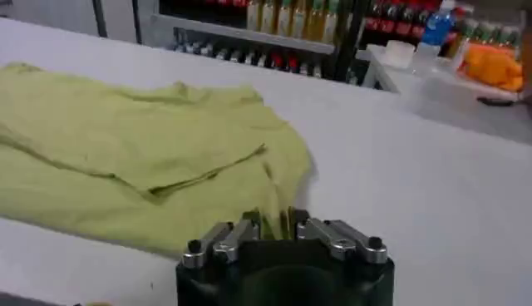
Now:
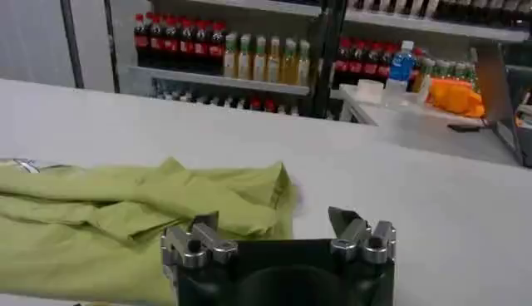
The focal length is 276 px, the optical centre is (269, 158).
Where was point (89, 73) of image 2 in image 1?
[110, 19]
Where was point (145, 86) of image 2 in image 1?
[167, 36]
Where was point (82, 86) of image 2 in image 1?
[105, 34]
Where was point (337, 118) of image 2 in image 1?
[361, 81]
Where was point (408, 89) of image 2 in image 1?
[441, 54]
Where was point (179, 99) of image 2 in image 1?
[199, 51]
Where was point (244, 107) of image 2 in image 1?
[265, 64]
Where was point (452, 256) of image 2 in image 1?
[452, 233]
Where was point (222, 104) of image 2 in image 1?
[243, 59]
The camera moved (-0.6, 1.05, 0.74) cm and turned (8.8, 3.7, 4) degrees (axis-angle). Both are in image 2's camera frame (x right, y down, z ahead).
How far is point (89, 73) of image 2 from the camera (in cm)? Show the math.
In image 1: (110, 19)
Lens distortion: small
Without the rotation = (110, 19) rotated by (-8.8, -3.7, -4) degrees = (88, 76)
Shift in y = 76 - 73 = 3 px, too small to triangulate
Estimated depth: about 194.1 cm
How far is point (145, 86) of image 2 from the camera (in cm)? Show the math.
In image 1: (167, 36)
Lens distortion: small
Without the rotation = (167, 36) rotated by (-8.8, -3.7, -4) degrees = (145, 89)
Shift in y = 89 - 86 = 3 px, too small to triangulate
Estimated depth: about 167.1 cm
